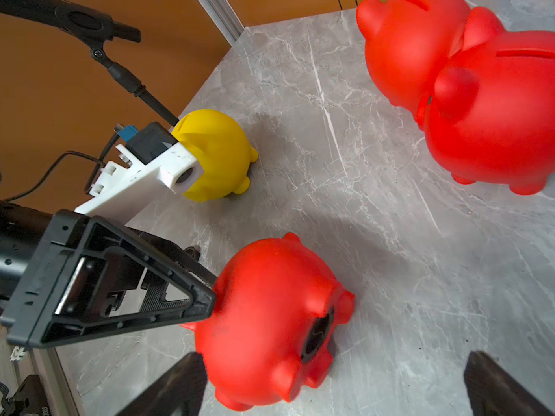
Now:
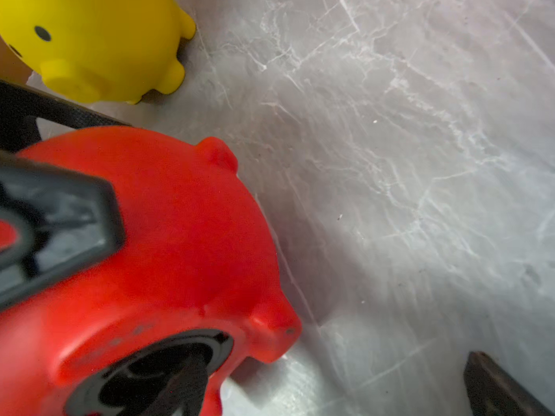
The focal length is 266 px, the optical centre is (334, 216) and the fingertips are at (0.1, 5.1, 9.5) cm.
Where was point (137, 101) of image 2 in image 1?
[221, 197]
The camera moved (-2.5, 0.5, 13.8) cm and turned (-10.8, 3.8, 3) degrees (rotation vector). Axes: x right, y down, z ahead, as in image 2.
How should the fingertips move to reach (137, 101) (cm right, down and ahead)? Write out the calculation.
Match in image 1: (221, 197)
Lens distortion: small
With the camera's turn undone = (221, 197) rotated by (10.8, -3.8, -3) degrees = (193, 151)
Parallax in x = 193 − 137 = 56 px
Pixels from centre = 193 − 334 = -141 px
Depth = (focal length × move right − pixels from centre × move ahead) ÷ parallax = (266 × (-2.5) − (-141) × 13.8) ÷ 56 = (-665 − (-1945.8)) ÷ 56 = 1280.8 ÷ 56 = 22.9 cm
Right of the camera ≈ -17.1 cm
Down from the camera ≈ -9.2 cm
Offset = (right, down, depth) − fingertips = (-17.1, -9.2, 22.9) − (0.1, 5.1, 9.5) = (-17.2, -14.3, 13.4) cm
Between the fingers? no
